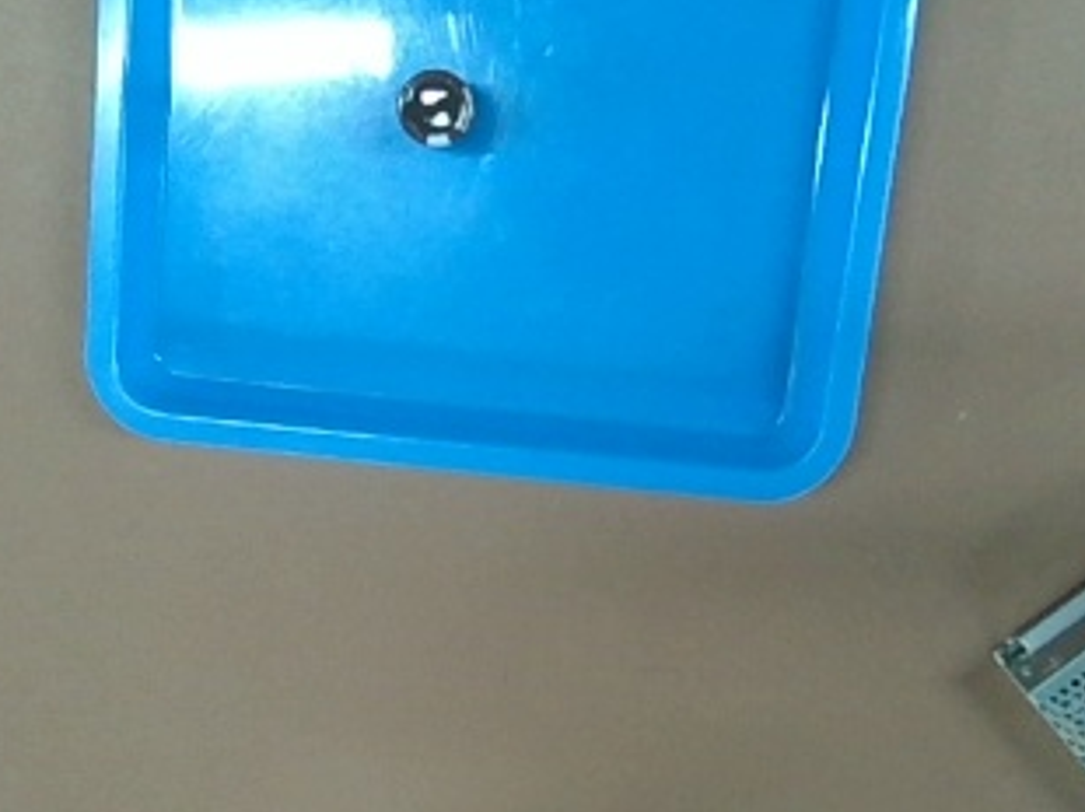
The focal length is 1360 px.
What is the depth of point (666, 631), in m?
0.632
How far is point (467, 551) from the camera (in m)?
0.628
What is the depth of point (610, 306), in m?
0.603
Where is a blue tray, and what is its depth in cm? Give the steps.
Location: (610, 281)
Endpoints: (100, 116), (887, 186)
Span in pixels = sqrt((887 - 100)^2 + (186 - 116)^2) = 790 px
True span ≈ 33.1 cm
Depth = focal length * true span / span in pixels = 1360 * 33.1 / 790 = 57.0 cm
